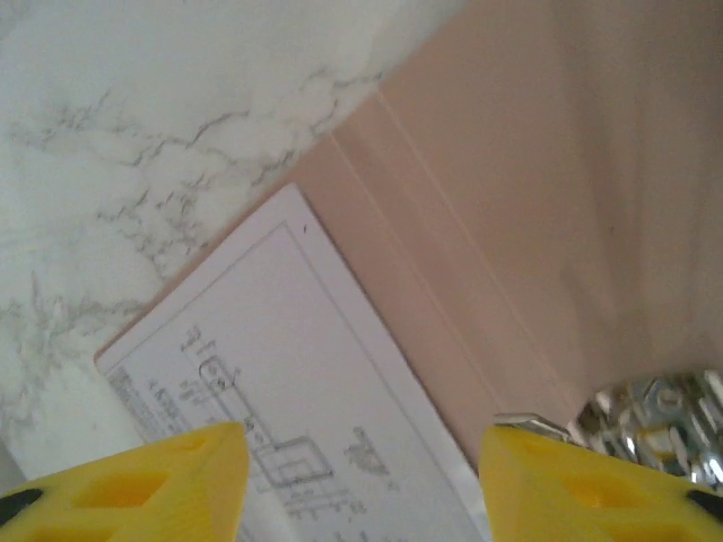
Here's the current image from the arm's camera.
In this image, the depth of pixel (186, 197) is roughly 0.184 meters.
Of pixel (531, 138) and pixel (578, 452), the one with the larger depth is pixel (531, 138).
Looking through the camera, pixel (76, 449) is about 0.357 meters away.
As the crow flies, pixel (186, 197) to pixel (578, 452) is 0.166 meters.
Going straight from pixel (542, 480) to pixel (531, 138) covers 0.079 meters.
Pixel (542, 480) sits 0.066 meters from the camera.
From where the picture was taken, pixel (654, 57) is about 0.092 meters away.
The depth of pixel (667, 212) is 0.099 meters.
